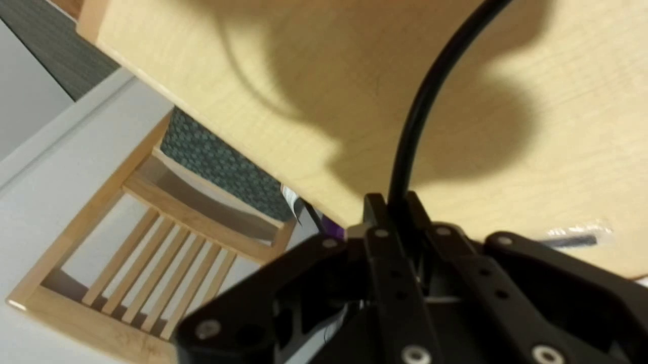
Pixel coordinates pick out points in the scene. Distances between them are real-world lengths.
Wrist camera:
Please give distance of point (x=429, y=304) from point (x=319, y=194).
That's roughly 329 millimeters.

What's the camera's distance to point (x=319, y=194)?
I'd say 423 millimeters.

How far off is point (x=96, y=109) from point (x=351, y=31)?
approx 989 millimeters

